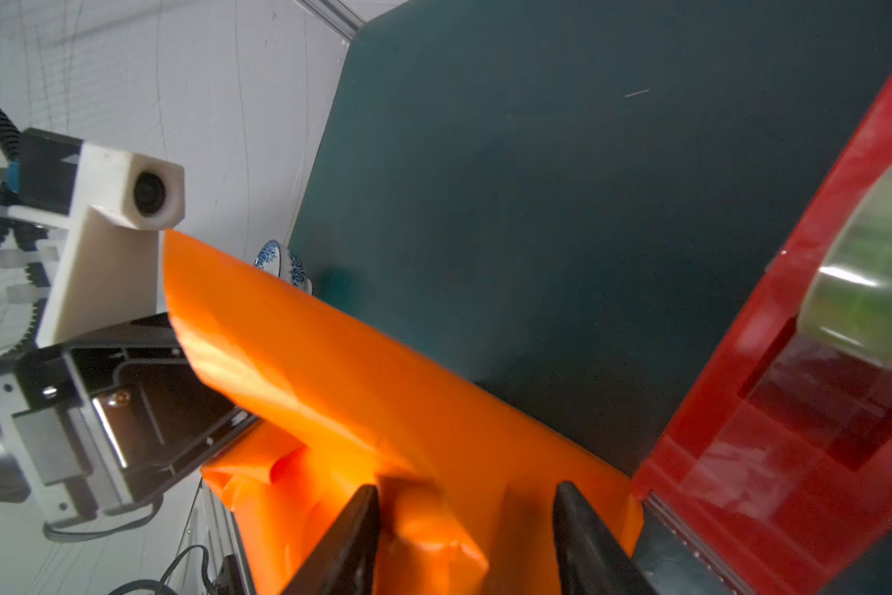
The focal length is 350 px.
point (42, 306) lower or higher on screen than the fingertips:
higher
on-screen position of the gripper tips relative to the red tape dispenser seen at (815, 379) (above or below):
below
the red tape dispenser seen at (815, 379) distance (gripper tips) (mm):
106
